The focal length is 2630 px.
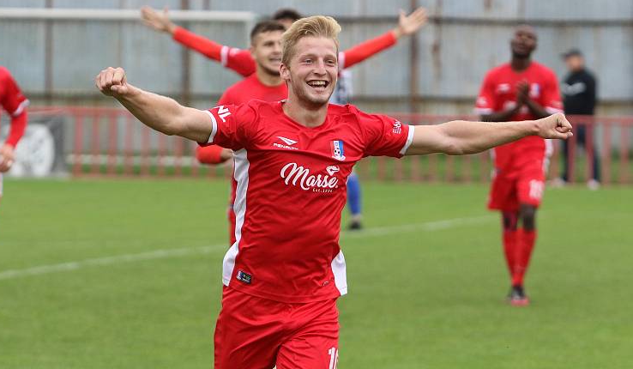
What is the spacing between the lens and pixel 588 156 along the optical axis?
47234mm

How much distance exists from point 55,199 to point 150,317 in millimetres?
19657

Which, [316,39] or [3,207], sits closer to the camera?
[316,39]

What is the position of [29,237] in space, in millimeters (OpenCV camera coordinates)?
(-3345, 615, 30688)

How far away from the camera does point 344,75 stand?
31896mm

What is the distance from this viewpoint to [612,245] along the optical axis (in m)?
29.7

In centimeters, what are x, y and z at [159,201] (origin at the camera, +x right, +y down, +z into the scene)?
(-237, 25, 3957)

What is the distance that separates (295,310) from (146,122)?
1490mm

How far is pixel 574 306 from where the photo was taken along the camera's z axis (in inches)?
848

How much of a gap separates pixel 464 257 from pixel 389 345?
9.77m

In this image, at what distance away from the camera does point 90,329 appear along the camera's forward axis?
19055 millimetres

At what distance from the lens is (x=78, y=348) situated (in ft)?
58.0

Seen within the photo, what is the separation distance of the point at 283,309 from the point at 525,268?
34.1ft

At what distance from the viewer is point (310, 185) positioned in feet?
38.2

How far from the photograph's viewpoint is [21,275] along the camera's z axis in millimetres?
24538

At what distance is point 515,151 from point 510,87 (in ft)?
1.79

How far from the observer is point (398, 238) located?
30901 mm

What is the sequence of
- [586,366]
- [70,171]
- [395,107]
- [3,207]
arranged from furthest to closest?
[395,107], [70,171], [3,207], [586,366]

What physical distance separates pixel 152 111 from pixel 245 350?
5.39 feet

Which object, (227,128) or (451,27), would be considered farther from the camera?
(451,27)

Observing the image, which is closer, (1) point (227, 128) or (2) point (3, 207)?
(1) point (227, 128)

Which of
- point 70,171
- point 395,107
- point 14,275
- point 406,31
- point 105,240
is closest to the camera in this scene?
point 406,31

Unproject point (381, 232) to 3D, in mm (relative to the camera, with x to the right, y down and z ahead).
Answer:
(786, 588, 31957)
